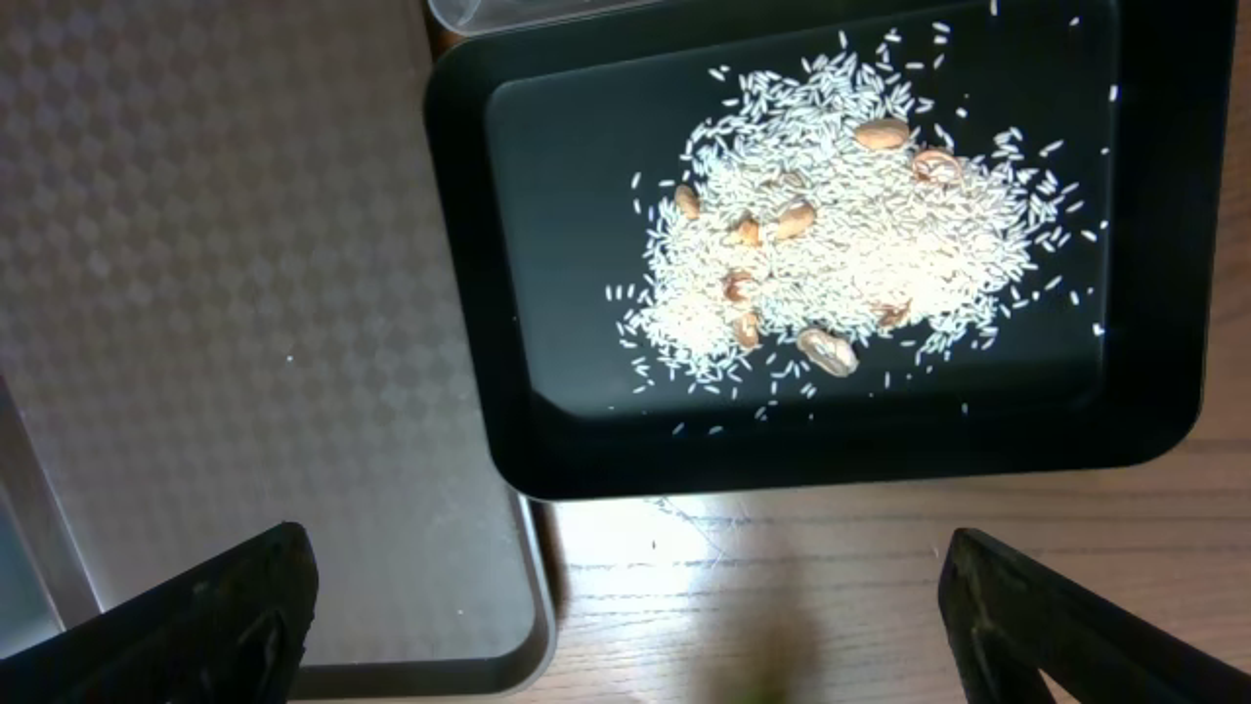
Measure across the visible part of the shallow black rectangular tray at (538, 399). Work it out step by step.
Physical size ≈ 27.7 cm
Edges: (452, 257), (1214, 223)
Size in the image = √((1214 - 452)² + (257 - 223)²) = 763 px
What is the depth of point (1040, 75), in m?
0.240
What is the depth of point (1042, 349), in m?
0.267
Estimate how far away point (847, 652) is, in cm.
32.0
